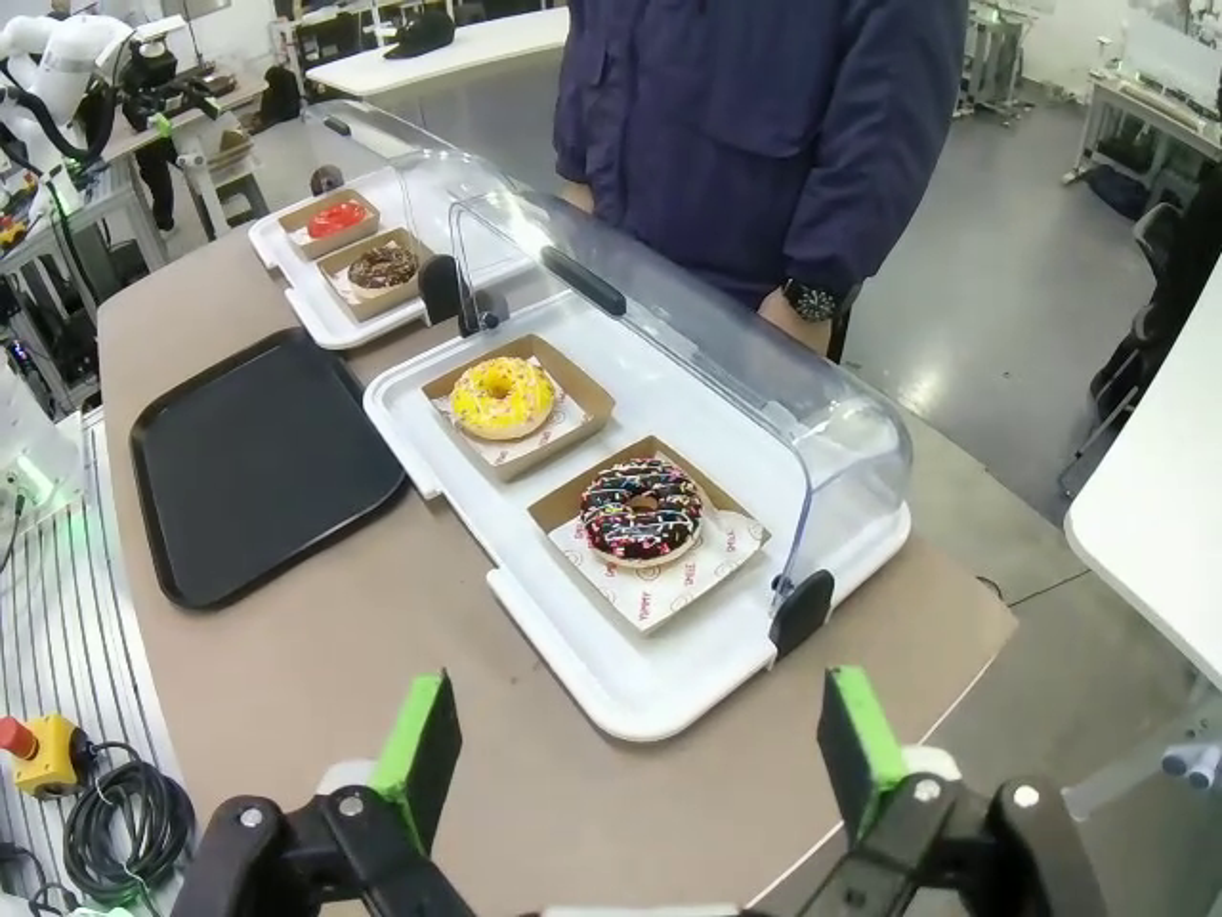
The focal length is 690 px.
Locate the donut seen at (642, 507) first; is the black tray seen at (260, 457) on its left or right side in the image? left
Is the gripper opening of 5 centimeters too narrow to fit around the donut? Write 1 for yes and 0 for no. 1
